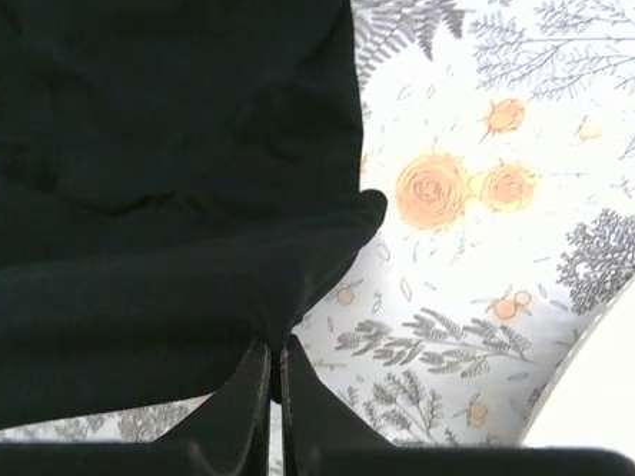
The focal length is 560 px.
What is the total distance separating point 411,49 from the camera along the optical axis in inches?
12.79

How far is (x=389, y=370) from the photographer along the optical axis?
0.32 meters

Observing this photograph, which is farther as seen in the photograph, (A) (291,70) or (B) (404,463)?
(A) (291,70)

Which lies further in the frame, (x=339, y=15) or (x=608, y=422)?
(x=339, y=15)

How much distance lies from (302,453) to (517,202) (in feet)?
0.90

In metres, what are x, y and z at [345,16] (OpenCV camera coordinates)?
(0.015, -0.125, 0.328)

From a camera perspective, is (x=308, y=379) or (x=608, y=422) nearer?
(x=308, y=379)

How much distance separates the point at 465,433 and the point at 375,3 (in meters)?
0.25

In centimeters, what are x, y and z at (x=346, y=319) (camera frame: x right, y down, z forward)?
(1.7, 4.8, 32.6)

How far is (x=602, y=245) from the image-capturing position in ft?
1.02

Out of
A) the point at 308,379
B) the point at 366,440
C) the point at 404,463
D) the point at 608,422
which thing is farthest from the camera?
the point at 608,422

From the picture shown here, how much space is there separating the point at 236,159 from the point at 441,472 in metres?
0.30

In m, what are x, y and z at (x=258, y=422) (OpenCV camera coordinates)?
(-0.009, 0.029, 0.086)

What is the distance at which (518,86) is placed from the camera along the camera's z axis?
318mm

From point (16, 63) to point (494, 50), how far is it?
284 millimetres

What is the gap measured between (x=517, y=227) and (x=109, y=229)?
0.23 m

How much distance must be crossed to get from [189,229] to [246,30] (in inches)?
4.66

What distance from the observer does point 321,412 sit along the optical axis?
91 millimetres

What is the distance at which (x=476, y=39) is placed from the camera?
321 mm

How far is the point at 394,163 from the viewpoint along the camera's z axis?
0.33m

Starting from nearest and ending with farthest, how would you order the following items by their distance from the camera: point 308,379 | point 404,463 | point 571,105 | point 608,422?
point 404,463, point 308,379, point 608,422, point 571,105

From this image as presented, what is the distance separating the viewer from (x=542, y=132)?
0.32 meters

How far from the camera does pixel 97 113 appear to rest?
33.1 centimetres
